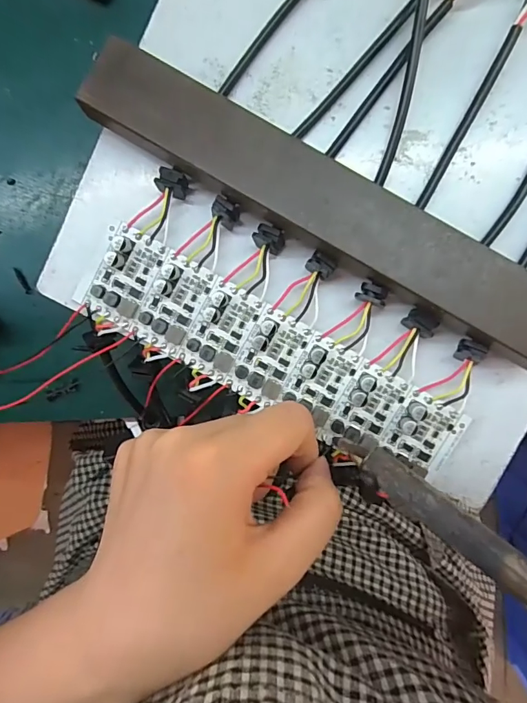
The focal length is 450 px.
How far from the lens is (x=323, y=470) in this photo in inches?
7.13

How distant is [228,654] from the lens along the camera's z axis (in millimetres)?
157

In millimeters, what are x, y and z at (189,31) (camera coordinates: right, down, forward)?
(-31, -135, 188)

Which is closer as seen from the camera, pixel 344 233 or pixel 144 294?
pixel 344 233

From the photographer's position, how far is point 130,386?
0.217 m

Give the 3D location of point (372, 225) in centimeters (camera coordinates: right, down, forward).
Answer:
(4.2, -4.8, 16.9)

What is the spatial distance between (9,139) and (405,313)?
0.217 meters

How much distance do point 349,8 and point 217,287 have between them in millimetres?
126

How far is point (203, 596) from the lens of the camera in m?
0.147

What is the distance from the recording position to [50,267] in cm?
19.9

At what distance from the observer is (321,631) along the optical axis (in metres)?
0.197

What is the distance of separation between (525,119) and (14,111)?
0.794 ft

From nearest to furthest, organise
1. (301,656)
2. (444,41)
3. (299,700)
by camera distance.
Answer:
(299,700) < (301,656) < (444,41)

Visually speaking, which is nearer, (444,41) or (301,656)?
(301,656)

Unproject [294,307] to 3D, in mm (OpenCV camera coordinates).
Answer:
(13, -19, 191)

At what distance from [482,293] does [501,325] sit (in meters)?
0.014

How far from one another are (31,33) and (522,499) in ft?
3.020

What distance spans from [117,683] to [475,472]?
16.1 centimetres

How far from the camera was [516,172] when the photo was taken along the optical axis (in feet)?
0.602

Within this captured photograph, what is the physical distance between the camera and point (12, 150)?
0.231 metres

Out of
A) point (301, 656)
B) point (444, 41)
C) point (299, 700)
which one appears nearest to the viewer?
point (299, 700)

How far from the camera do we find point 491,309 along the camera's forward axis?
168 millimetres
